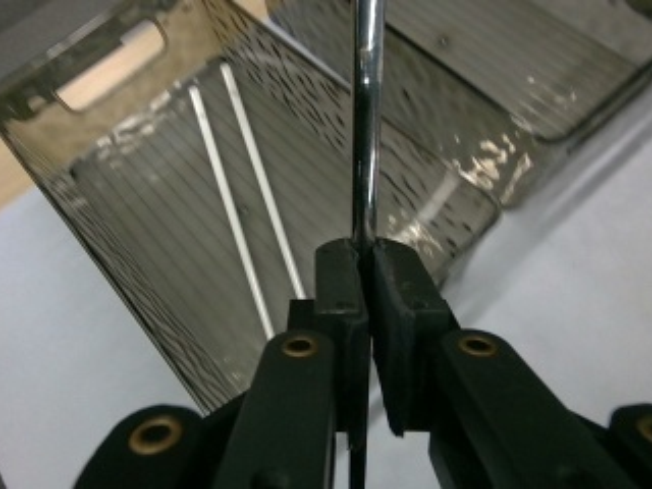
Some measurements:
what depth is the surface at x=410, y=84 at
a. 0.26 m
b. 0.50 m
a.
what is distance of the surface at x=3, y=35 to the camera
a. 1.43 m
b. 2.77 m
a.
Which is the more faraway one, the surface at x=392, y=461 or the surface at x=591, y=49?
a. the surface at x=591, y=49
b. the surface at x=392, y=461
a.
